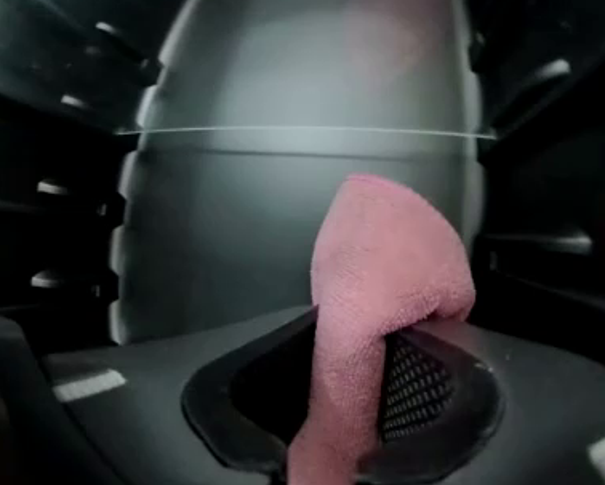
> Depth to the pink cloth, please.
0.085 m.
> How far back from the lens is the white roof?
I can't find the white roof in this picture.
